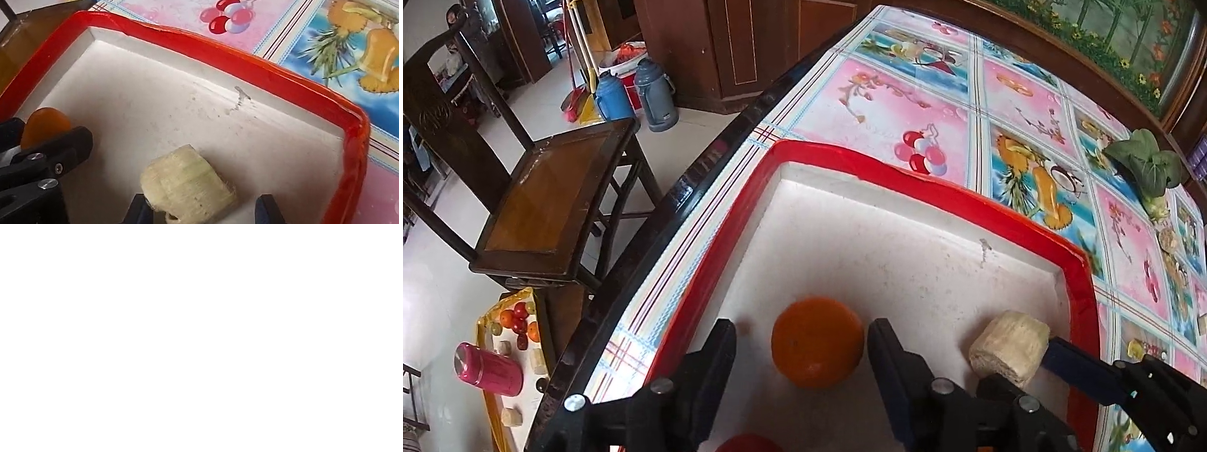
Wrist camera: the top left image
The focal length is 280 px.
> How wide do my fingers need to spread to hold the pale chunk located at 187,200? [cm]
About 3.4 cm across.
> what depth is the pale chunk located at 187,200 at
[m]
Looks like 0.104 m.
